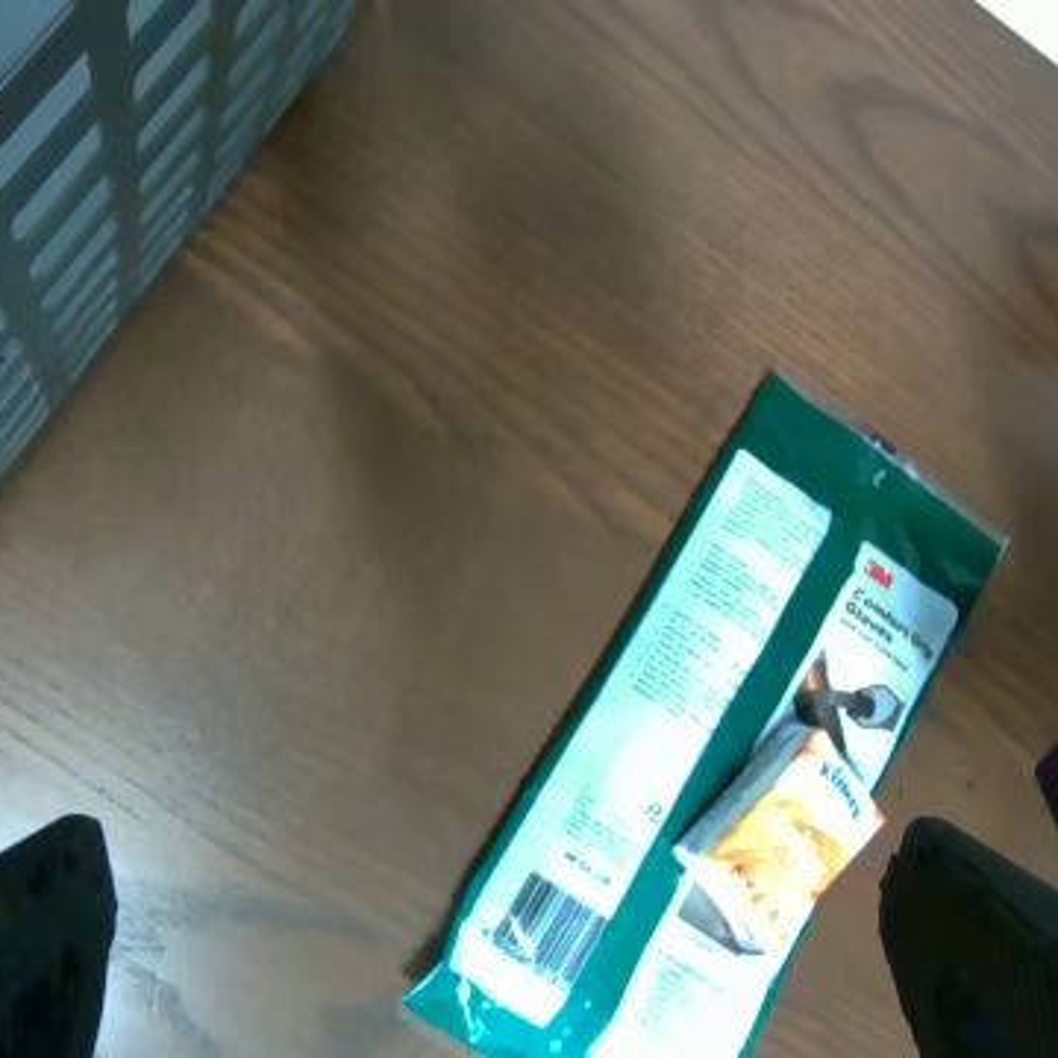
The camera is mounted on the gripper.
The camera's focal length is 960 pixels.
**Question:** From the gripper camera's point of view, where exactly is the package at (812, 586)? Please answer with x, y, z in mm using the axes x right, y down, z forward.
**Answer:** (132, 23, 410)

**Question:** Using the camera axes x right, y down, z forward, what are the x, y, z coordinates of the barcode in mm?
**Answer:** (15, 154, 359)

